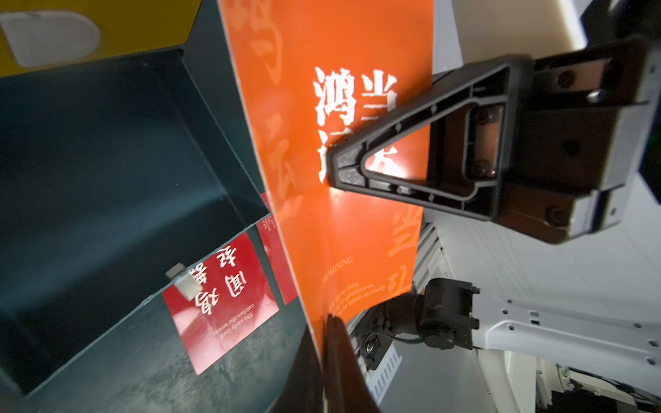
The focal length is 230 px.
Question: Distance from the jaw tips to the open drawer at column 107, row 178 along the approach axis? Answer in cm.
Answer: 12.8 cm more.

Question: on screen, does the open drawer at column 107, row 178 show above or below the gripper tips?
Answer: In the 2D image, the open drawer at column 107, row 178 is above the gripper tips.

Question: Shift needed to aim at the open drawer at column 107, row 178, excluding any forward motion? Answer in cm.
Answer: Adjust 19.4 cm to the left and 1.2 cm up.

